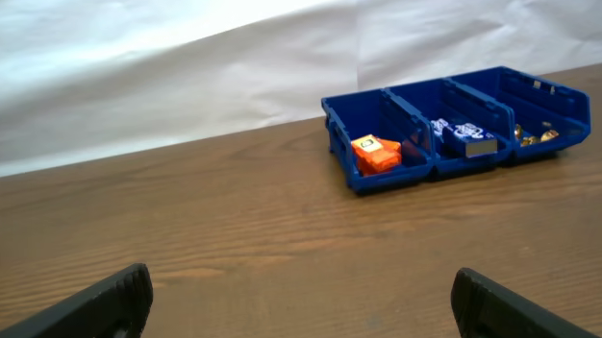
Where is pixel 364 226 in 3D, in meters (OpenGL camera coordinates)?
(0.072, -0.064, -0.351)

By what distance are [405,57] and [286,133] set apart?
0.27 m

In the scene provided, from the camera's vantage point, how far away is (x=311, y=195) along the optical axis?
0.41 metres

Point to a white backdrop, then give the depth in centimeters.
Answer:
[188,64], 54.6 centimeters

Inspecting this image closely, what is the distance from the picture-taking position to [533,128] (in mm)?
452

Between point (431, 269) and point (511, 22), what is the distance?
0.56 meters

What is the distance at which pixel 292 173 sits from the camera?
466 mm

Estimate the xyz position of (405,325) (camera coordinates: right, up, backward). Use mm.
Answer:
(84, -126, -249)

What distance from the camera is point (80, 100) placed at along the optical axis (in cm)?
55.0

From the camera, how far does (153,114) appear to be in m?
0.58

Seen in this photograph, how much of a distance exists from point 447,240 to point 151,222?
0.36 meters

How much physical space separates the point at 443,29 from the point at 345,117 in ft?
0.90

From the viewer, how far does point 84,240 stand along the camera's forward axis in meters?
0.39

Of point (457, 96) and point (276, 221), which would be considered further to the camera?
point (457, 96)

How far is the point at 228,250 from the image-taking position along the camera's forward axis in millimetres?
348

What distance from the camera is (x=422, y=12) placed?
0.56 metres

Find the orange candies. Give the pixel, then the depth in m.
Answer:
(376, 153), 0.398 m

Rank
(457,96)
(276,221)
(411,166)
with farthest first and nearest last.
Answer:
(457,96) > (411,166) > (276,221)

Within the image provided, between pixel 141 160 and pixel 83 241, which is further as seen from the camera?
pixel 141 160

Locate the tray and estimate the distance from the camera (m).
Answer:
(388, 180), 0.380 m
